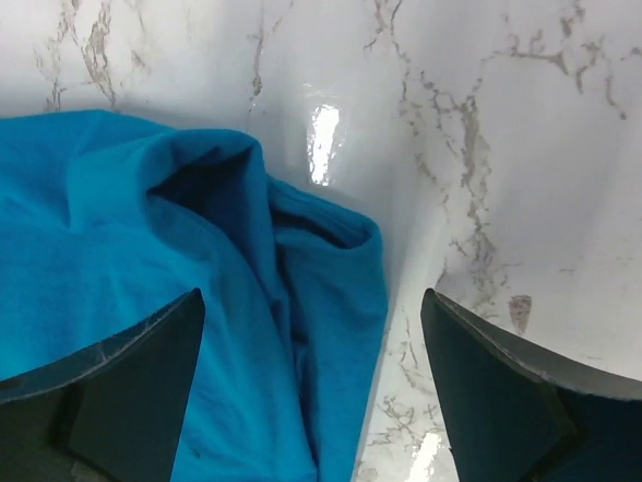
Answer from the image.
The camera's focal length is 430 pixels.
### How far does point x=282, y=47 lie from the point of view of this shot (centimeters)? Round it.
14 centimeters or so.

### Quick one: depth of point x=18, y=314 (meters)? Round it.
That's 0.19 meters.

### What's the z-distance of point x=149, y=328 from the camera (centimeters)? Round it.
Maybe 11 centimeters.

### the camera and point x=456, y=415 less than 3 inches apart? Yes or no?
No.

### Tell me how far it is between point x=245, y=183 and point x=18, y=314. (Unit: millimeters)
About 135 millimeters apart.

